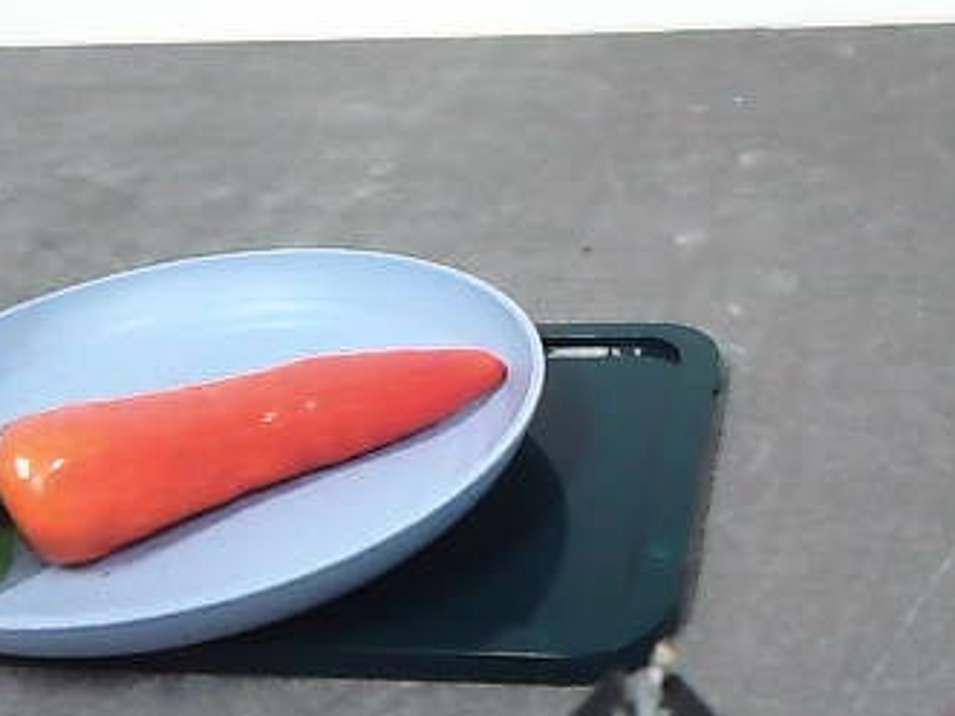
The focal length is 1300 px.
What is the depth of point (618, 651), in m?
0.30
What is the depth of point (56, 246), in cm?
53.6
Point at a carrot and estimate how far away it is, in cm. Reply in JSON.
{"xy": [93, 474], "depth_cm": 31.9}
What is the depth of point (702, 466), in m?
0.36
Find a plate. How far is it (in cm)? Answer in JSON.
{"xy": [235, 307], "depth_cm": 43.6}
